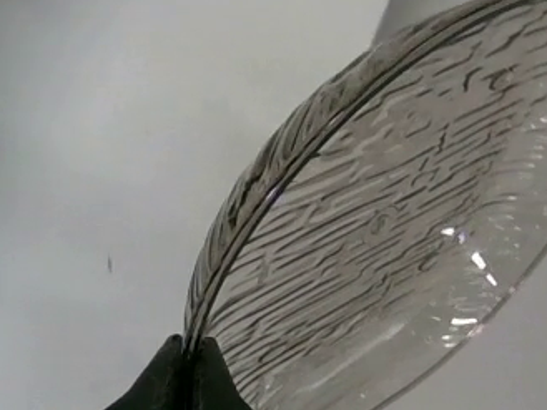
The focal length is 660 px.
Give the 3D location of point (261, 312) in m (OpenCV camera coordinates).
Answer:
(-0.003, 0.027, 0.158)

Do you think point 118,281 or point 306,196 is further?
point 118,281

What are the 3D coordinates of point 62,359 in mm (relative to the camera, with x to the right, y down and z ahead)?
(-135, 99, 401)

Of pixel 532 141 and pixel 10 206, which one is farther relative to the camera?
pixel 10 206

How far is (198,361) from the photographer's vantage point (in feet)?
0.399

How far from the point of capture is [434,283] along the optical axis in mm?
203

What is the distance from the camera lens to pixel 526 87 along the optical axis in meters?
0.163

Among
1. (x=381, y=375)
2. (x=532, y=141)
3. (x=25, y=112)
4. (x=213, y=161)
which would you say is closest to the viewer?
(x=532, y=141)

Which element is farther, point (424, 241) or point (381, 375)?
point (381, 375)

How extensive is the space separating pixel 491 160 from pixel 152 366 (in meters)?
0.107

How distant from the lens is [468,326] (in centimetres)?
21.9

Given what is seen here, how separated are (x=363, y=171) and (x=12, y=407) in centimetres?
32.2

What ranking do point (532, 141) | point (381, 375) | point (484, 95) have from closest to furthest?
1. point (484, 95)
2. point (532, 141)
3. point (381, 375)

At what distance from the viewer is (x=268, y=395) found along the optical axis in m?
0.180

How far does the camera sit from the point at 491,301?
0.712ft

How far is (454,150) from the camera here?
0.545ft

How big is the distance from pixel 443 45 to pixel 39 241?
0.307 m

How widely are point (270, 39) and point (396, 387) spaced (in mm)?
321

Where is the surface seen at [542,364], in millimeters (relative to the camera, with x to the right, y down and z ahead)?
(154, 92, 380)

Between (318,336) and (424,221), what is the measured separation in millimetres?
43

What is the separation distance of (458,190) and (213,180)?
0.297 m

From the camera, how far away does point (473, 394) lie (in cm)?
39.9

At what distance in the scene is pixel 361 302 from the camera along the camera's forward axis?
18.6 cm
